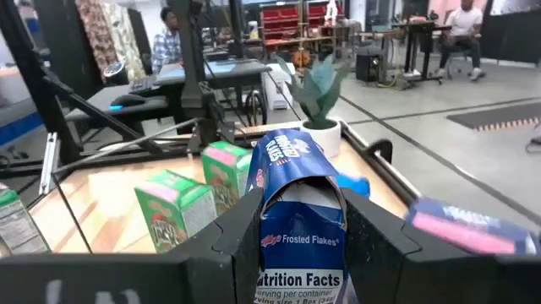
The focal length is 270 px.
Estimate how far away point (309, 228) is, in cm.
8.8
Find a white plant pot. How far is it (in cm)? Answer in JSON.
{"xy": [327, 136], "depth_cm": 63.2}
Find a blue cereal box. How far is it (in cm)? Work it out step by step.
Location: (303, 274)
Edges: (261, 219), (344, 213)
Apparent size = √((344 - 261)² + (219 - 213)²) = 83 px
True size ≈ 2.7 cm
Depth = focal length × true size / apparent size = 270 × 2.7 / 83 = 8.8 cm
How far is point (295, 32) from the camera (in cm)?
397.2
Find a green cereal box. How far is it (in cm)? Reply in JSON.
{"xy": [175, 199], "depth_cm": 24.1}
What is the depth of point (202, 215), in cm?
24.7
